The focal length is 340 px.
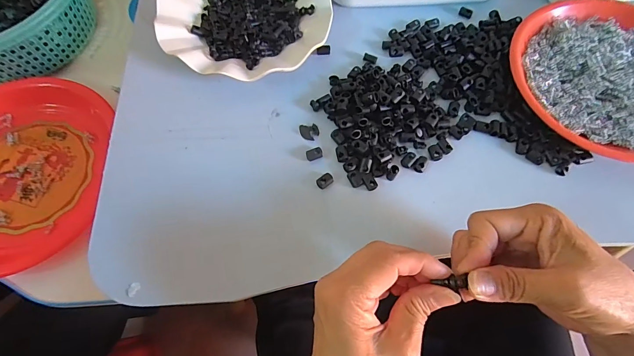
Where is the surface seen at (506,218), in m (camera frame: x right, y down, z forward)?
(0.129, 0.028, 0.231)

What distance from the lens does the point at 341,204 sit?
0.311m

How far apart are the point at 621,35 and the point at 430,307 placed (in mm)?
369

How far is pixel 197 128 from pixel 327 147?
12.9 centimetres

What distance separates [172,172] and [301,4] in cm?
23.4

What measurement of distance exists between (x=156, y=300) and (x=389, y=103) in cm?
27.3

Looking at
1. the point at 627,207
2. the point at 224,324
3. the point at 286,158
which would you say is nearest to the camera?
the point at 286,158

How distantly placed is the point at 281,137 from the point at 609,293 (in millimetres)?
269

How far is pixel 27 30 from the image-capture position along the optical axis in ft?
1.193

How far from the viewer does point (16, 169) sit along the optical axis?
15.09 inches

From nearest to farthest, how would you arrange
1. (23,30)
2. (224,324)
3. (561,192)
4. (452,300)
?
(452,300) < (23,30) < (561,192) < (224,324)

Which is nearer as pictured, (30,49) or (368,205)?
(368,205)

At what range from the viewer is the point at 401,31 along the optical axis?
0.384m

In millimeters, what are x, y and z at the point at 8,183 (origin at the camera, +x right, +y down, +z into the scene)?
(-342, 6, 376)

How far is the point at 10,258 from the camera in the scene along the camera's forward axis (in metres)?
0.349

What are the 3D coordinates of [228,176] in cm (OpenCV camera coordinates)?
(-8.3, -0.1, 31.7)

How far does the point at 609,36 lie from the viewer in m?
0.359

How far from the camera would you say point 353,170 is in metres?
0.319

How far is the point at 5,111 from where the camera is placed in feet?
1.328

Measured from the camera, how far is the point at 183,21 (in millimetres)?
367

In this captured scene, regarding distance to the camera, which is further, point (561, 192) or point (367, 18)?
point (561, 192)

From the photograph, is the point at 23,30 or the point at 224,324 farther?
the point at 224,324

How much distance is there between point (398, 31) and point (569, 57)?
0.178 metres
